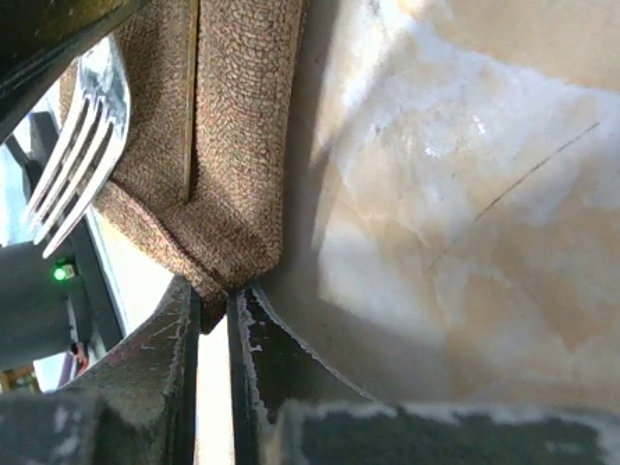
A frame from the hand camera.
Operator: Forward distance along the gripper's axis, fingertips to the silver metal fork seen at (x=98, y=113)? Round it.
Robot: About 0.03 m, forward only.
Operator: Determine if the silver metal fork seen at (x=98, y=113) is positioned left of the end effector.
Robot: Yes.
